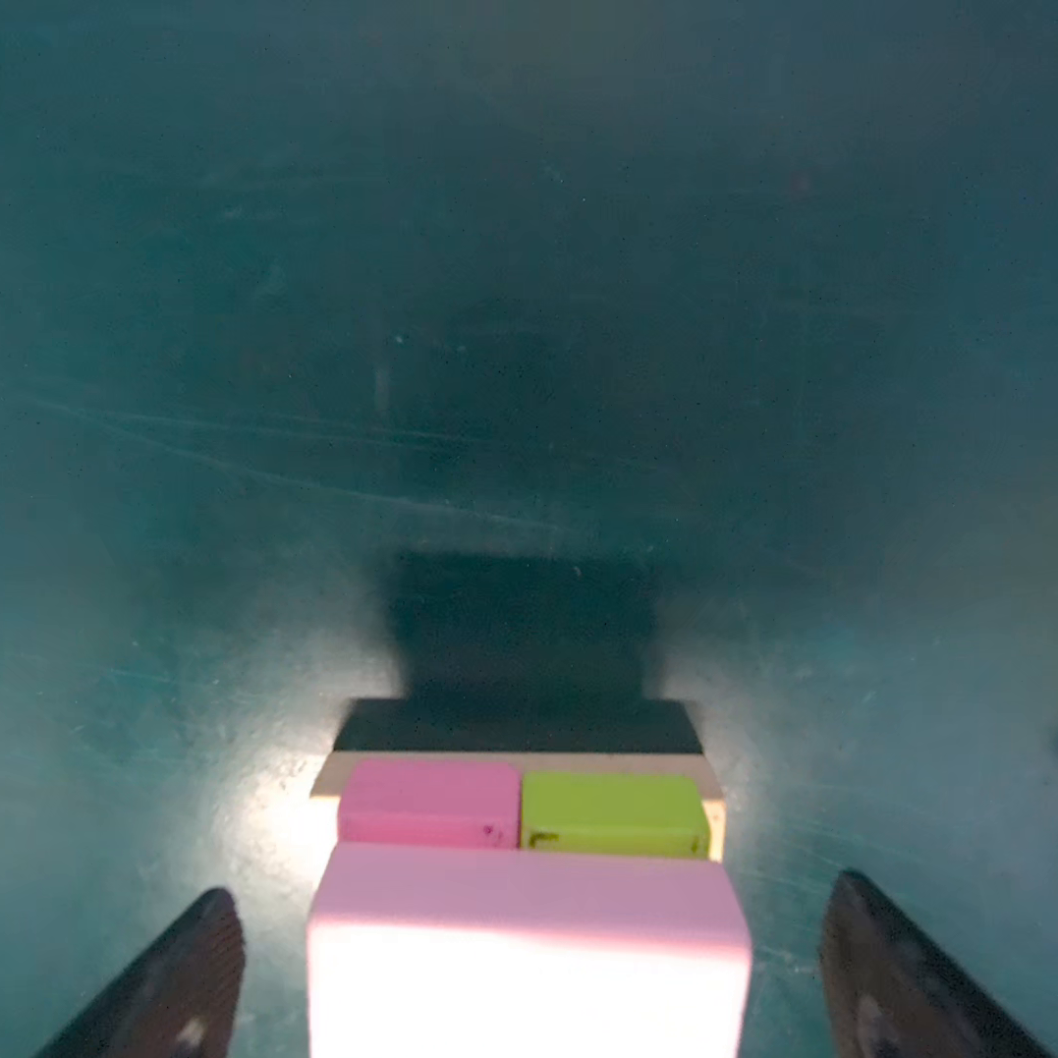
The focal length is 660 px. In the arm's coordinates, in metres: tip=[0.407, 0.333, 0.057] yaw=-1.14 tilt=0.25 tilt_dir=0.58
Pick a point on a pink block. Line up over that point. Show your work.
Pink block: pixel (511, 979)
Going straight down, the gripper lands at: (506, 920)
Gap right in the image ≈ 0.001 m
Gap up in the image ≈ -0.005 m
Image right, in the arm's axes = (cos(yaw), sin(yaw)) = (cos(-1.14), sin(-1.14)) = (0.418, -0.909)
Image up, in the arm's axes = (-sin(yaw), cos(yaw)) = (0.909, 0.418)
Move = gap right × image right + gap up × image up = 0.001 × (0.418, -0.909) + (-0.005) × (0.909, 0.418) = (-0.004, -0.003) m
Target = tip + move = (0.407, 0.333) + (-0.004, -0.003) = (0.403, 0.330) m
Length of the move = √((-0.004)² + (-0.003)²) = 0.005 m
Lined up before moving (within 0.02 m)? 0.005 < 0.02, so yes
